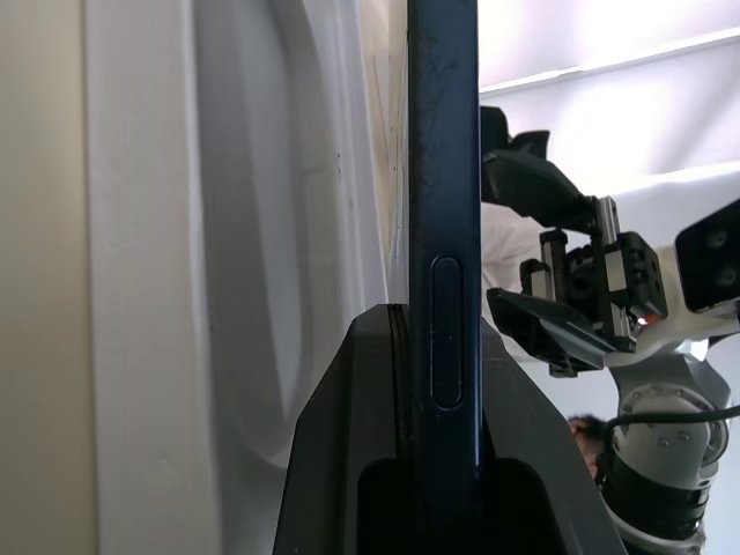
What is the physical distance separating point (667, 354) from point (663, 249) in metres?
0.064

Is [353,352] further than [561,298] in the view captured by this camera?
No

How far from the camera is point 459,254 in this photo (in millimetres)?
60

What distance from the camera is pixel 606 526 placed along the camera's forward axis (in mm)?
54

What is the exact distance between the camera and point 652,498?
0.280m

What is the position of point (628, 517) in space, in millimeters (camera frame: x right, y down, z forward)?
(162, 151, 288)

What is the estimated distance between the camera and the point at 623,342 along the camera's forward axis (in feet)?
0.651

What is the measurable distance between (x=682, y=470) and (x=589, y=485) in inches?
10.83

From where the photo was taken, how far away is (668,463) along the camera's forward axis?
271mm

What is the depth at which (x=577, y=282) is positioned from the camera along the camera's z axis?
8.62 inches

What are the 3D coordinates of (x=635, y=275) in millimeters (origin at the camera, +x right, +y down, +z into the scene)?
(116, -2, 200)

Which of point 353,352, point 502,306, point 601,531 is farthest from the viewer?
point 502,306

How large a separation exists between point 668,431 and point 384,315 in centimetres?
26.3

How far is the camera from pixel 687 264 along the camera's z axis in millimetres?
201

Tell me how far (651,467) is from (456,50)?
1.003 feet

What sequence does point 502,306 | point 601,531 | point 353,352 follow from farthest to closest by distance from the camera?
1. point 502,306
2. point 353,352
3. point 601,531

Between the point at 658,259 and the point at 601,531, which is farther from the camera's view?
the point at 658,259

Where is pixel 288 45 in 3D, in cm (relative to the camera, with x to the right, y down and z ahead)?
(-3.4, -9.6, 18.5)

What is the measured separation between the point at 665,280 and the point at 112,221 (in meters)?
0.226

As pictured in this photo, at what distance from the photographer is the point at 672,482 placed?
0.896 feet

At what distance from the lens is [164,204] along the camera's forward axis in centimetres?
7.9

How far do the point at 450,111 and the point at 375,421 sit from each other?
4.4 centimetres

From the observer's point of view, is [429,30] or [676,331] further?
[676,331]
